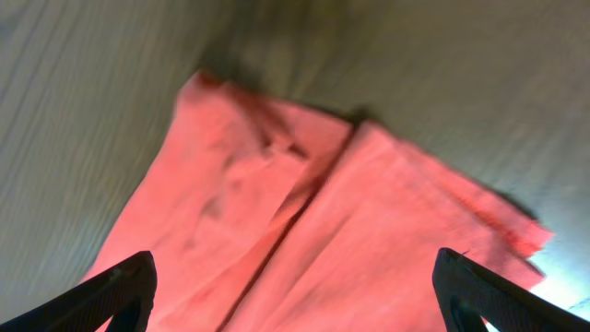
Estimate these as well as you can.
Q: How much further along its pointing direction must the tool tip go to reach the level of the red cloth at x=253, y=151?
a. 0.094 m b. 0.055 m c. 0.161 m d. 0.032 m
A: a
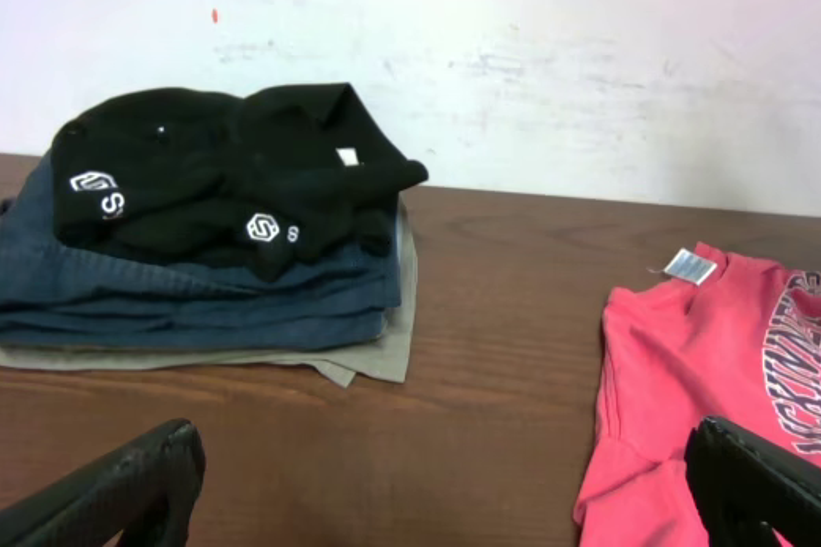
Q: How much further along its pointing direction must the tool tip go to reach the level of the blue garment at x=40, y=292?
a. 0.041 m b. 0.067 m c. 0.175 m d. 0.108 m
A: c
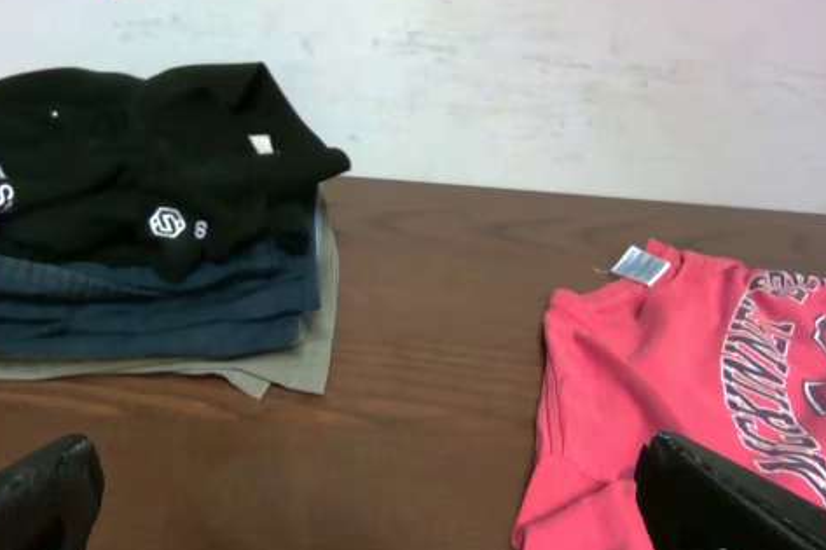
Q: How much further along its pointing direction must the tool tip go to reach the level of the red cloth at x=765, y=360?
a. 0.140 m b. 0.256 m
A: b
